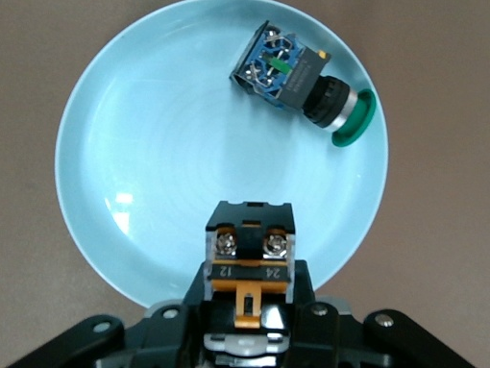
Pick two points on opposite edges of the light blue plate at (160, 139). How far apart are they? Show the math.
True size: about 18.0 cm
Edge pixels: (56, 165), (384, 127)
Size in pixels = sqrt((384 - 56)^2 + (165 - 127)^2) = 330 px
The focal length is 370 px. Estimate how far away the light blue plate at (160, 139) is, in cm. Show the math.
Distance = focal length * true size / size in pixels = 370 * 18.0 / 330 = 20.2 cm
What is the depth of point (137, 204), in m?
0.21
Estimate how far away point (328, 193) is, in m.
0.24
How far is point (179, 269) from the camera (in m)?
0.22
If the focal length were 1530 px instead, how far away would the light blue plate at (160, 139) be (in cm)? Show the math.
Distance = focal length * true size / size in pixels = 1530 * 18.0 / 330 = 83.5 cm
